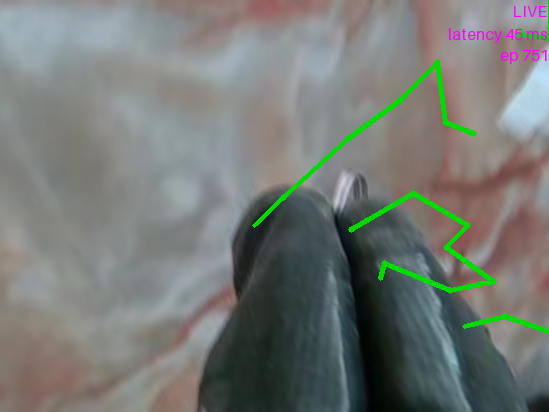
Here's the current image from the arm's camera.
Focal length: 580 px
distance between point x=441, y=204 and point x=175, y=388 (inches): 9.1
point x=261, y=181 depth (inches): 13.6
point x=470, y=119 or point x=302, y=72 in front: point x=302, y=72
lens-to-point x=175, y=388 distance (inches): 16.2
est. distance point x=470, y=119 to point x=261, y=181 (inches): 5.9
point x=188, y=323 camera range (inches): 15.1
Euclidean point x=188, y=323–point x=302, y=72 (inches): 7.1
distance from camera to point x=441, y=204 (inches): 16.4
